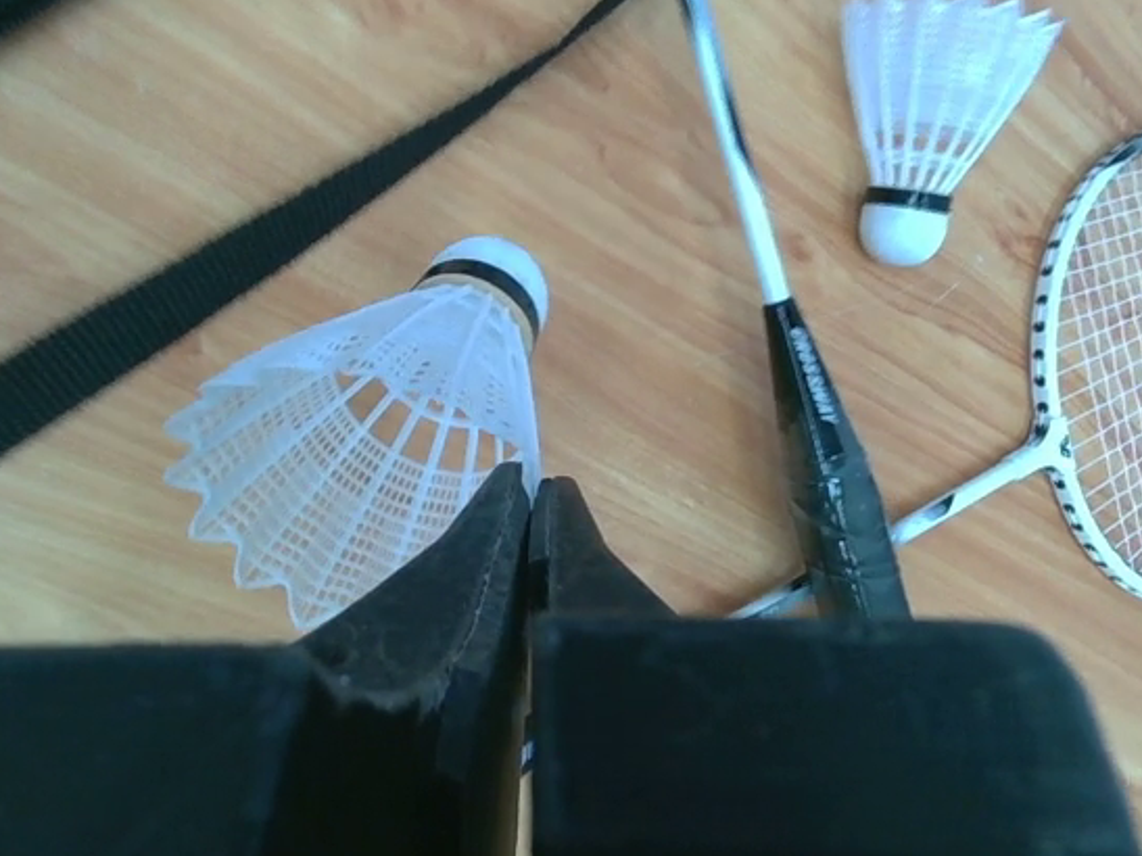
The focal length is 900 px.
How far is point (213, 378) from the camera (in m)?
0.20
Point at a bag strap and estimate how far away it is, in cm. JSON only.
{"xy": [94, 347], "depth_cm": 19.4}
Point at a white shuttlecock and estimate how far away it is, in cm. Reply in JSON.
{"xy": [944, 59], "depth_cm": 25.3}
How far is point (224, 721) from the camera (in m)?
0.03
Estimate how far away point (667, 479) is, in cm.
25.9
